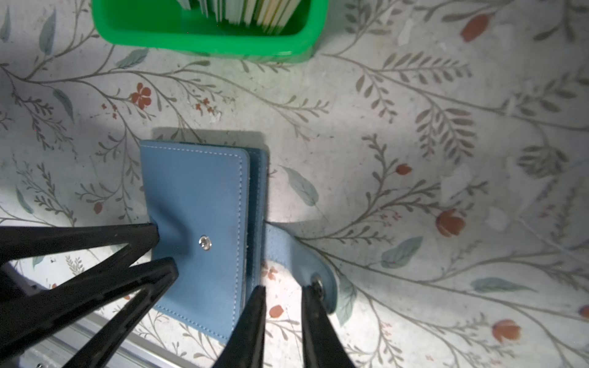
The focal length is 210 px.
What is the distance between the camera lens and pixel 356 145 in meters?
0.105

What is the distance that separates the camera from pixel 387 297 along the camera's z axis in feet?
0.371

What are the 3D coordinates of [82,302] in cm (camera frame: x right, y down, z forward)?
(-7.9, 4.5, 8.0)

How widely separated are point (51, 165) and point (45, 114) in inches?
1.48

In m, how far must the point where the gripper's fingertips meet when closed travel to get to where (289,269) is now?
0.029

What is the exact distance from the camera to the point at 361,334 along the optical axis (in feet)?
0.395

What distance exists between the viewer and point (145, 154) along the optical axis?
12.0cm

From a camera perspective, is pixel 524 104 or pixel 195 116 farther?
pixel 195 116

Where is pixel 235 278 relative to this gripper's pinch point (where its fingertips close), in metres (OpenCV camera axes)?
(-0.026, 0.000, 0.019)

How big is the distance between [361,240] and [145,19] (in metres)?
0.149

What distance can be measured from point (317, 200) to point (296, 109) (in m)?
0.048

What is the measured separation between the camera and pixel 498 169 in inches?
3.59

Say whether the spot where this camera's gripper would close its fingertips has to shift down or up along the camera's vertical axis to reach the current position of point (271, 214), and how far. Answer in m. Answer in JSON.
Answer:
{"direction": "up", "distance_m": 0.031}

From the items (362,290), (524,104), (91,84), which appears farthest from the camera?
(91,84)

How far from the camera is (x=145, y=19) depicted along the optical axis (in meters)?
0.098

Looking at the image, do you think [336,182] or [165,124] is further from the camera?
[165,124]

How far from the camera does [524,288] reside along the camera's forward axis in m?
0.096

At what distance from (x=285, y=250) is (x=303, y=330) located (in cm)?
4.3

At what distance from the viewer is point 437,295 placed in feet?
0.348

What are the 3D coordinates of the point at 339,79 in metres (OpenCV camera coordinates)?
(0.027, -0.047, 0.102)

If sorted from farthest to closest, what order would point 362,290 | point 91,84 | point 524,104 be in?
1. point 91,84
2. point 362,290
3. point 524,104

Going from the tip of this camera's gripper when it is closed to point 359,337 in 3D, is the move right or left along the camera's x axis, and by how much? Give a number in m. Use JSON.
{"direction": "right", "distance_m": 0.045}

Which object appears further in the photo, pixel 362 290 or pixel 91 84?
pixel 91 84

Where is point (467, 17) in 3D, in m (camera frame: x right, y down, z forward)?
(0.077, -0.063, 0.086)

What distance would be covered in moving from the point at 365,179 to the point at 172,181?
0.348ft

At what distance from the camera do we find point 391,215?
0.106 m

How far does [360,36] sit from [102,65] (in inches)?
6.45
